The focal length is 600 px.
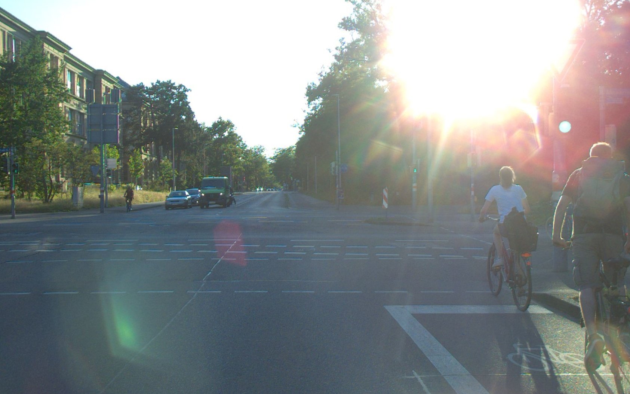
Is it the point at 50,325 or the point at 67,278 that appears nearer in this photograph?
the point at 50,325

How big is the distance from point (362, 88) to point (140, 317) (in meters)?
46.4

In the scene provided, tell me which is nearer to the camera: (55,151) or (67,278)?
(67,278)

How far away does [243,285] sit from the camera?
9452 mm

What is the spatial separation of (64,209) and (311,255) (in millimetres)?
31693

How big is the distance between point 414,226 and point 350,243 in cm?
648

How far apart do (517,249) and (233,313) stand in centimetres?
366

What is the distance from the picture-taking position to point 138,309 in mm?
7563

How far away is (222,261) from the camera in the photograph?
41.0 feet

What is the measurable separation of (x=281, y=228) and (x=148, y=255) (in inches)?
342

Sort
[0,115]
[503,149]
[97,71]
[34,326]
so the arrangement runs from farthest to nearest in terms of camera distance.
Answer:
[97,71] → [0,115] → [503,149] → [34,326]

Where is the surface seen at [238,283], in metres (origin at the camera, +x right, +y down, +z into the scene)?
(-1.22, 1.31, 9.60)

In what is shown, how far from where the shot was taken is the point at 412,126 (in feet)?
139

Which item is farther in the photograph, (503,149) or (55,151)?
(503,149)

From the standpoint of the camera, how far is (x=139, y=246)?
1588cm

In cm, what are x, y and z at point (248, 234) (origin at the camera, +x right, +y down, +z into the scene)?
(-217, 114, 1959)

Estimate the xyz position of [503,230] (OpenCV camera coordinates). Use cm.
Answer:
(246, 41, 794)

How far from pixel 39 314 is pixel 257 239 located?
10.4m

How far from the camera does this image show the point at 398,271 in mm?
11132

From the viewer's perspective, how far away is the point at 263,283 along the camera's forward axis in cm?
961

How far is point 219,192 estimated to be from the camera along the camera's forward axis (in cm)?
4567

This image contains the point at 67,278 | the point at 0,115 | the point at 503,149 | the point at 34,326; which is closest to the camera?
the point at 34,326

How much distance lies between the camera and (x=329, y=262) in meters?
12.3
